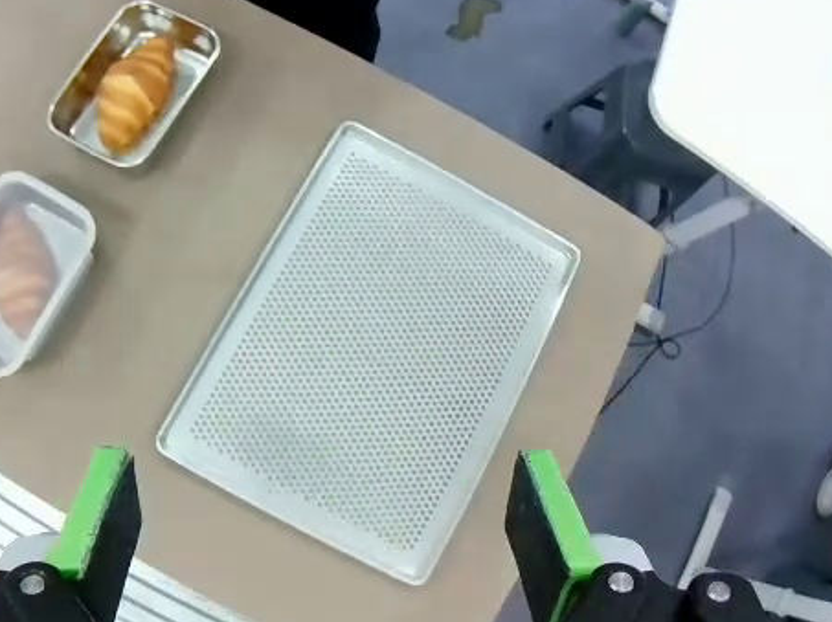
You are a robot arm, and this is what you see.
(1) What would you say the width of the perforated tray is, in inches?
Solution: 12.1 inches.
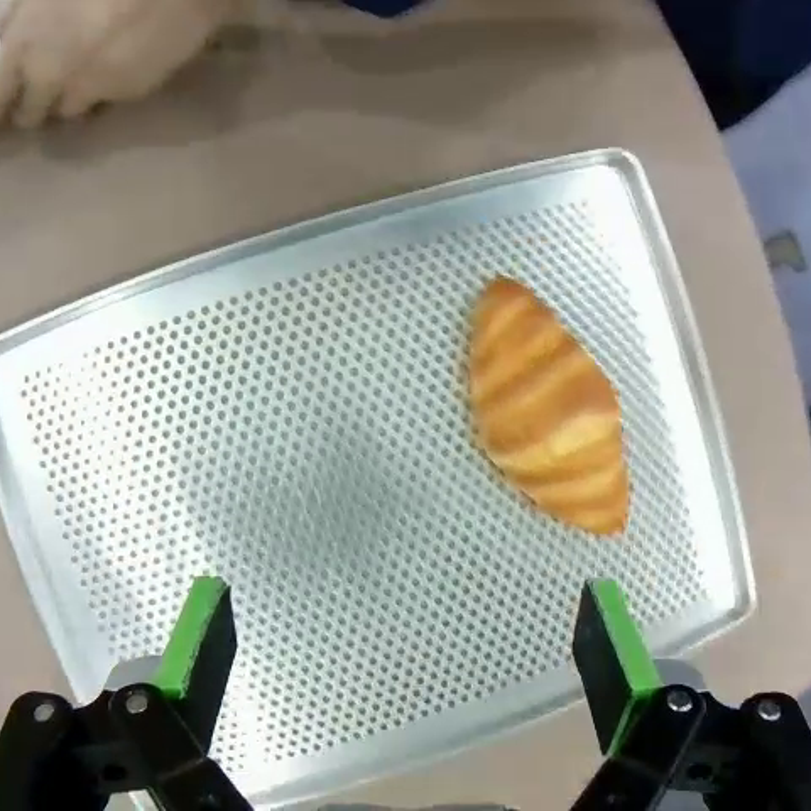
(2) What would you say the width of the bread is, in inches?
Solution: 2.7 inches.
